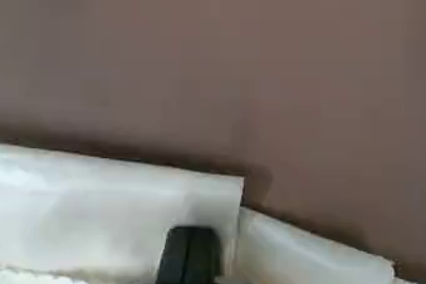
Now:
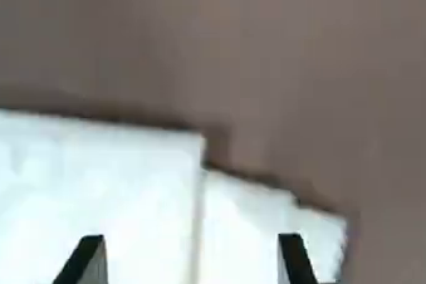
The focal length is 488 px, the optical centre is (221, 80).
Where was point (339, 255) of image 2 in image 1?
out of view
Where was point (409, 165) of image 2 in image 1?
out of view
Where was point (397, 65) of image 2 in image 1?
out of view
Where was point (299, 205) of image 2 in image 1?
[398, 275]
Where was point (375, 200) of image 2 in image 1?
out of view
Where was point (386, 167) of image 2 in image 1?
out of view
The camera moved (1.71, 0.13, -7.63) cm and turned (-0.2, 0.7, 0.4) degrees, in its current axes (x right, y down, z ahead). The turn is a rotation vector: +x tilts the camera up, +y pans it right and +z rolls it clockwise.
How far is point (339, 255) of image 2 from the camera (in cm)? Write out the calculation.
Same point in image 1: out of view, so can't triangulate
Depth: about 21.7 cm
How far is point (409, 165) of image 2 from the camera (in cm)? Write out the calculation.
Same point in image 1: out of view, so can't triangulate
Depth: about 22.4 cm
